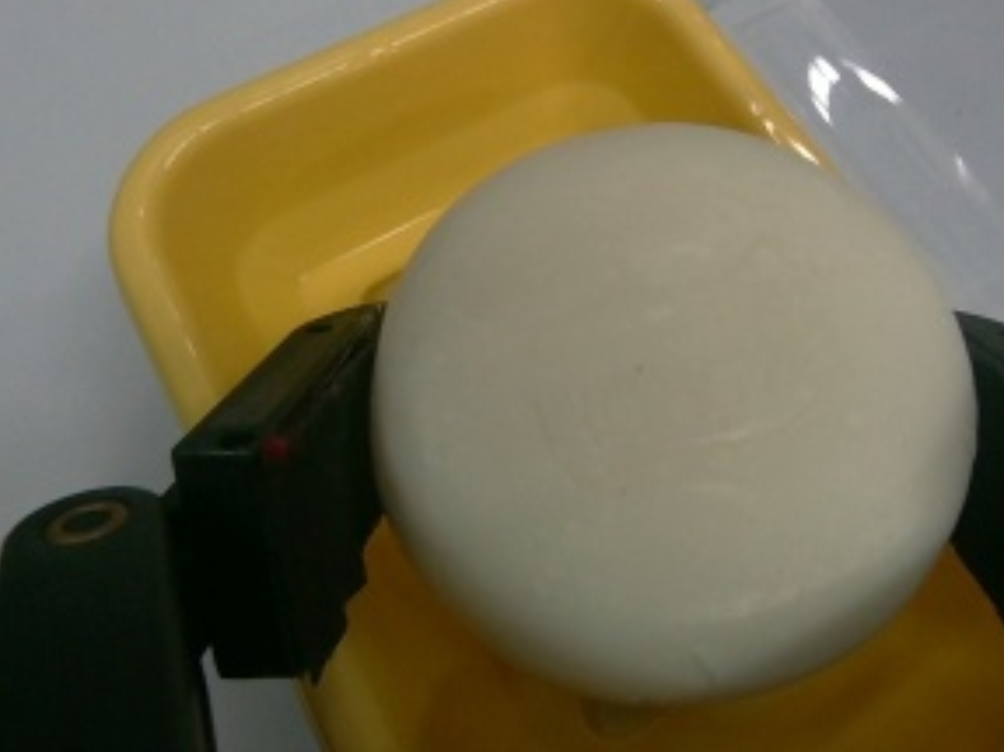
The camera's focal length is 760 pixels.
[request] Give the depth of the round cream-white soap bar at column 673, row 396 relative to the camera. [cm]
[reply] 7.2
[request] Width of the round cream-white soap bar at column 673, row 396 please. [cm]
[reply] 6.0
